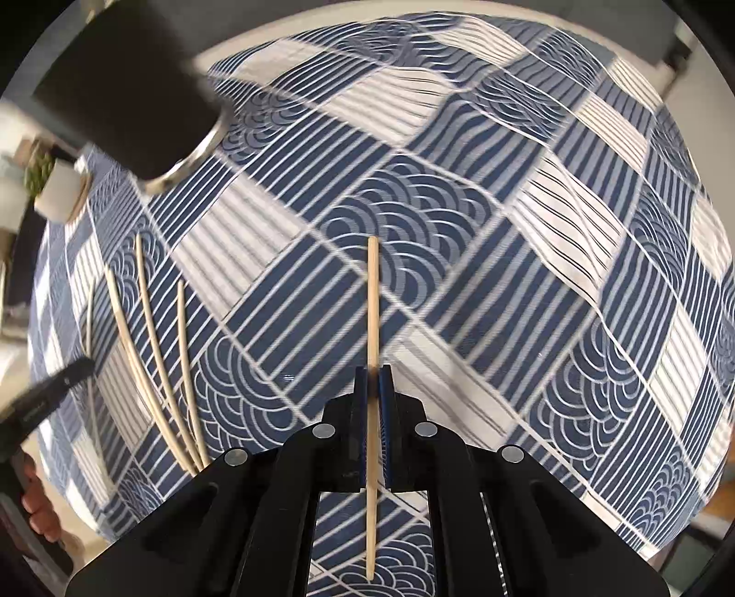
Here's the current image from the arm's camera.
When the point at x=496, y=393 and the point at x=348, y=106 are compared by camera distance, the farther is the point at x=348, y=106.
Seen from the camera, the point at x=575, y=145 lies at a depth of 136 mm.
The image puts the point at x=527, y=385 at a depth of 119 mm.
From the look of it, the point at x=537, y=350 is 121 mm from the camera.
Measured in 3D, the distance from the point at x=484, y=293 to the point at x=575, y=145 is 143 mm.
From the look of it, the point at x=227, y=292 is 149 mm from the camera.
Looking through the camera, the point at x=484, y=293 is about 130 mm away.
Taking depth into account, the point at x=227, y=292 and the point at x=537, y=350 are 170 mm apart.
